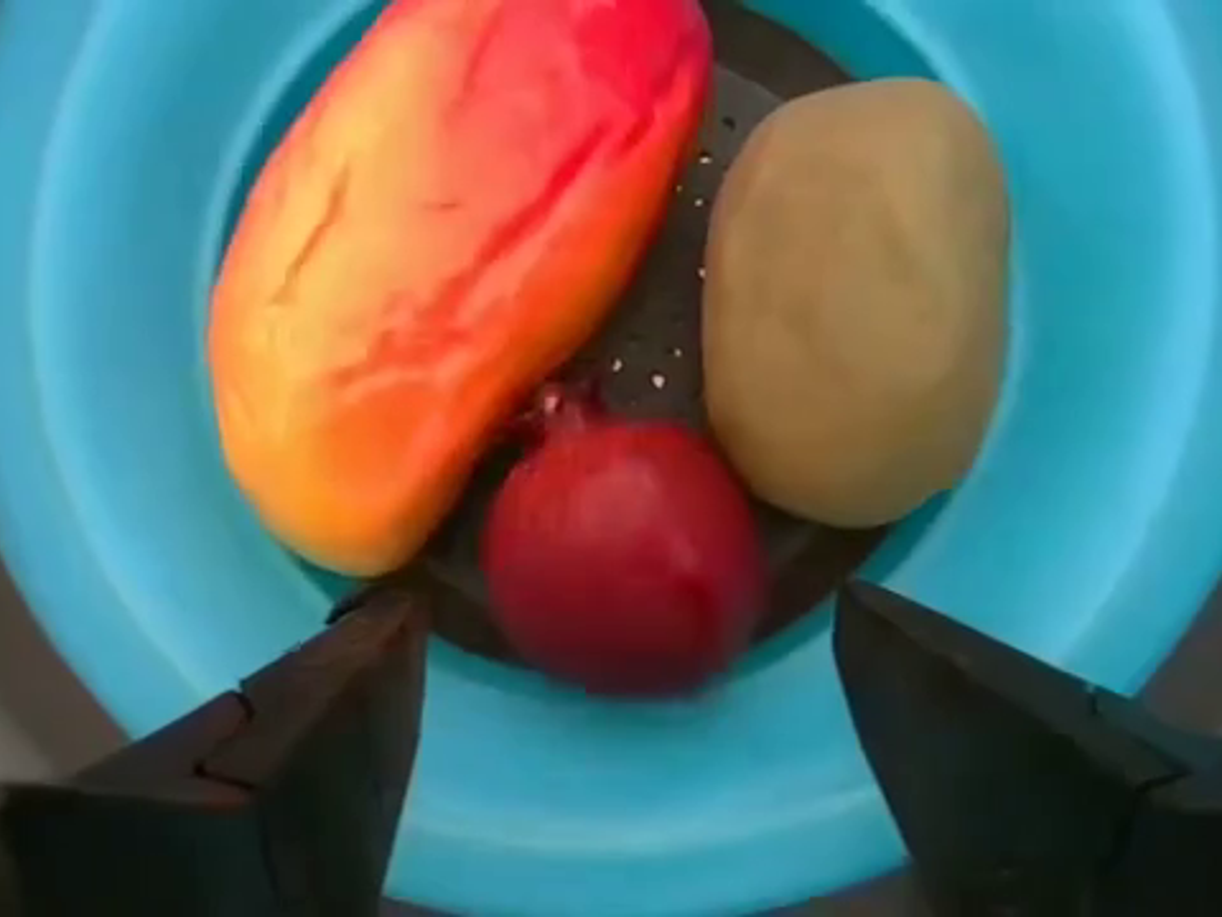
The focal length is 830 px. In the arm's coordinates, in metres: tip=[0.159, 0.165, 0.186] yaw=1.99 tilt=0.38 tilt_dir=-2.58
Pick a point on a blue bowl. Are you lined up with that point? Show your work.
Blue bowl: pixel (591, 811)
Spot straight below the gripper: (626, 604)
Error right in the picture ≈ -0.004 m
Error up in the picture ≈ -0.030 m
Picture right, in the arm's axes = (cos(yaw), sin(yaw)) = (cos(1.99), sin(1.99)) = (-0.407, 0.913)
Picture up, in the arm's axes = (-sin(yaw), cos(yaw)) = (-0.913, -0.407)
Move = error right * picture right + error up * picture up = -0.004 * (-0.407, 0.913) + (-0.030) * (-0.913, -0.407) = (0.029, 0.009) m
Target = tip + move = (0.159, 0.165) + (0.029, 0.009) = (0.188, 0.174) m
Distance to move = sqrt(0.029^2 + 0.009^2) = 0.030 m
Lined up (within 0.02 m)? 0.030 >= 0.02, so no
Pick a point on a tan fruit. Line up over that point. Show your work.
Tan fruit: pixel (859, 225)
Spot straight below the gripper: (626, 604)
Error right in the picture ≈ 0.035 m
Error up in the picture ≈ 0.053 m
Picture right, in the arm's axes = (cos(yaw), sin(yaw)) = (cos(1.99), sin(1.99)) = (-0.407, 0.913)
Picture up, in the arm's axes = (-sin(yaw), cos(yaw)) = (-0.913, -0.407)
Move = error right * picture right + error up * picture up = 0.035 * (-0.407, 0.913) + 0.053 * (-0.913, -0.407) = (-0.063, 0.010) m
Target = tip + move = (0.159, 0.165) + (-0.063, 0.010) = (0.096, 0.175) m
Distance to move = sqrt((-0.063)^2 + 0.010^2) = 0.064 m
Lined up before moving (within 0.02 m)? 0.064 >= 0.02, so no
